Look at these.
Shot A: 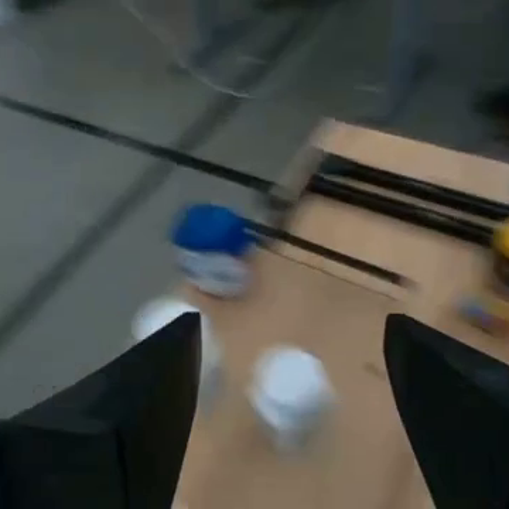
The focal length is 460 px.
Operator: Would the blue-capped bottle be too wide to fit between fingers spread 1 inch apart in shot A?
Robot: Yes.
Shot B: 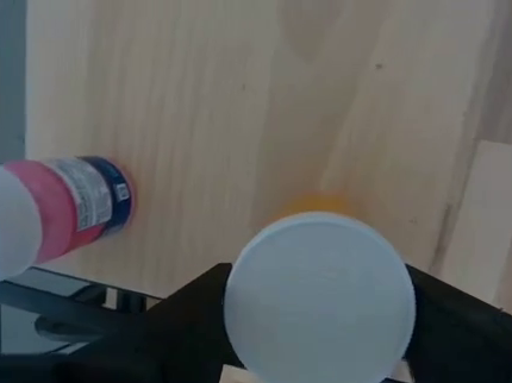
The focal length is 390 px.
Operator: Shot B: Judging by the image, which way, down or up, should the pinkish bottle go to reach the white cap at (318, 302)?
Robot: down
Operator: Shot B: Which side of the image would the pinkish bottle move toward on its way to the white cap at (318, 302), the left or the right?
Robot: right
